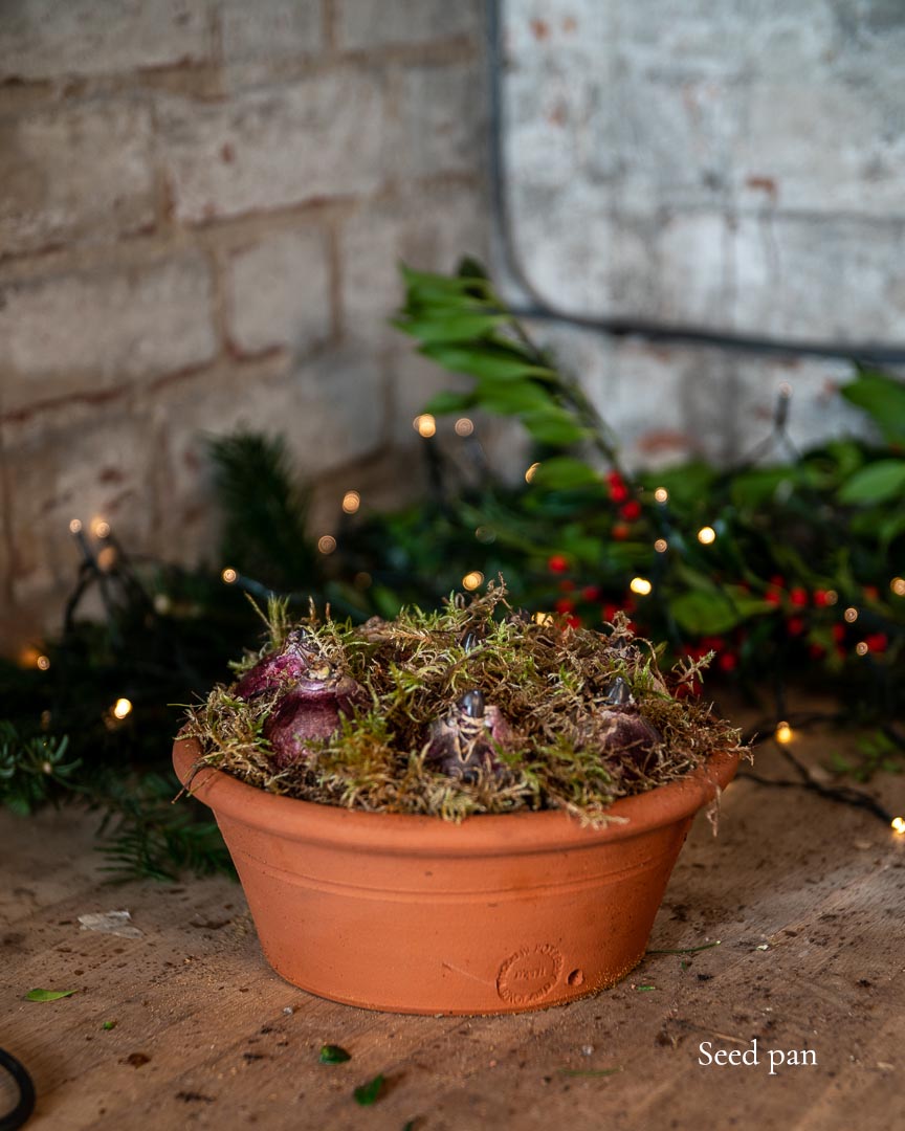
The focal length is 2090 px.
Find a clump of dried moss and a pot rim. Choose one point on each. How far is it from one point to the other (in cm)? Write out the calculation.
Clump of dried moss: pixel (436, 680), depth ~ 96.3 cm
Pot rim: pixel (440, 829), depth ~ 88.9 cm
Difference in the image plane ~ 5.9 cm
Depth difference = 96.3 - 88.9 = 7.4 cm
Distance = sqrt(difference in the image plane**2 + depth difference**2) = sqrt(5.9**2 + 7.4**2) = 9.5 cm
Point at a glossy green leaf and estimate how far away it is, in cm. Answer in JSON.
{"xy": [484, 361], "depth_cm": 132.8}
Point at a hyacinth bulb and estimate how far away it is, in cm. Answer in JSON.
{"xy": [300, 696], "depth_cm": 93.7}
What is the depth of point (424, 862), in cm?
90.3
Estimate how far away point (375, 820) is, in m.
0.895
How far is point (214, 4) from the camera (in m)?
1.373
